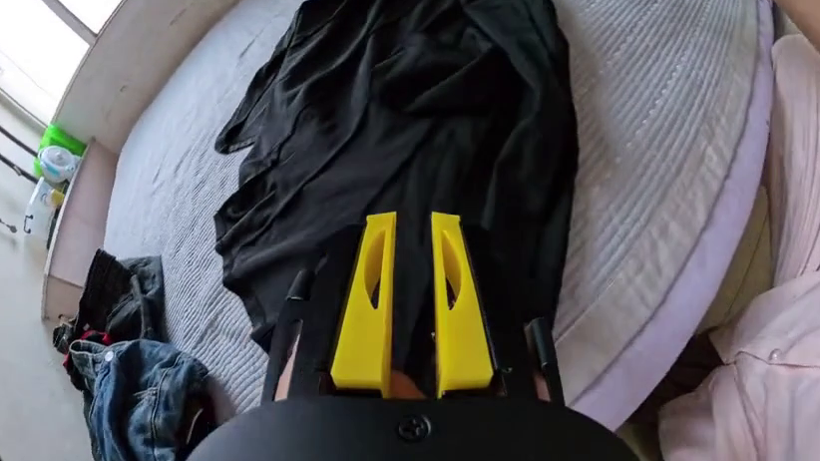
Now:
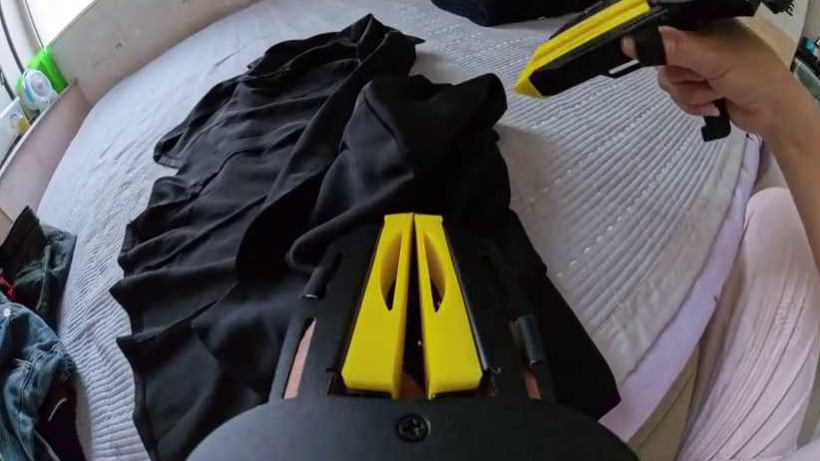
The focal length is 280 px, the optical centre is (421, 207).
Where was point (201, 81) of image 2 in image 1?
[232, 74]
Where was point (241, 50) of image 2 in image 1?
[260, 34]
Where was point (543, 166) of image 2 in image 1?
[608, 40]
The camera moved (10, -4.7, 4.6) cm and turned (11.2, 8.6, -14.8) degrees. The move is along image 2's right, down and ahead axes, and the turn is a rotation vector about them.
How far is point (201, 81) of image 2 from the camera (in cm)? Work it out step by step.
Match in image 1: (232, 74)
Lens distortion: too large to triangulate
Estimated depth ≈ 68.9 cm
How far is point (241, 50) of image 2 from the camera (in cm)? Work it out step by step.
Match in image 1: (260, 34)
Lens distortion: too large to triangulate
Estimated depth ≈ 78.7 cm
